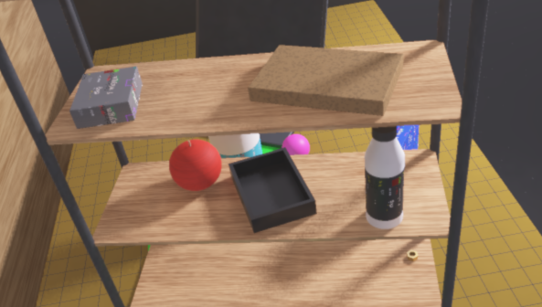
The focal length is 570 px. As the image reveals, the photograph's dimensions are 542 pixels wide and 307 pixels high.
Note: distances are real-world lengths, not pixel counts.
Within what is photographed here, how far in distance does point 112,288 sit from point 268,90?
407mm

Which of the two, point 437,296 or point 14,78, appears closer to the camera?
point 14,78

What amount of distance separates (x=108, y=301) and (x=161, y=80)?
418 millimetres

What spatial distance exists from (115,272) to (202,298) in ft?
0.60

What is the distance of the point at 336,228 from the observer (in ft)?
2.51

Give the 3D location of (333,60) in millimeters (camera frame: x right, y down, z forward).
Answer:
(77, -115, 710)

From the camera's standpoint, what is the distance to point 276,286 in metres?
0.93

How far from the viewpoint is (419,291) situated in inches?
35.04

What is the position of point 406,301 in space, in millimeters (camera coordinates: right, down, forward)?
(209, 228, 879)

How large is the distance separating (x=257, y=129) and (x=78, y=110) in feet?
0.72

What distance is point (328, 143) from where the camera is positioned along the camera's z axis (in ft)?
4.00

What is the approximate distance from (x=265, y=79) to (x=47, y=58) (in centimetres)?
119.5

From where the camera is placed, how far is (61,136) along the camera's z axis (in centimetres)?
69.0

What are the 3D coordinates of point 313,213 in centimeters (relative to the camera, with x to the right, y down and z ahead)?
(5.8, 8.3, 78.8)

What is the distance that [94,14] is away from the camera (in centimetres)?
165.4

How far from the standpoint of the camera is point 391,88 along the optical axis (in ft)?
2.17

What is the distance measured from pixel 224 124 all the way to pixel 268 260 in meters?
0.38

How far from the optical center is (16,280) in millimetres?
1204

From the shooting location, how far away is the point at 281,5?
4.483 ft
